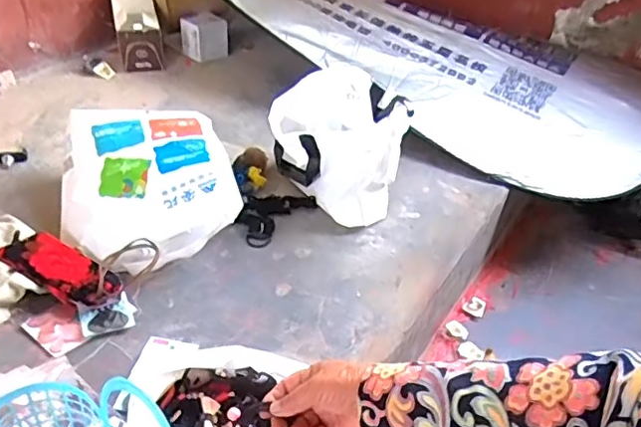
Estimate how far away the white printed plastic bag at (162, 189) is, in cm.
102.2
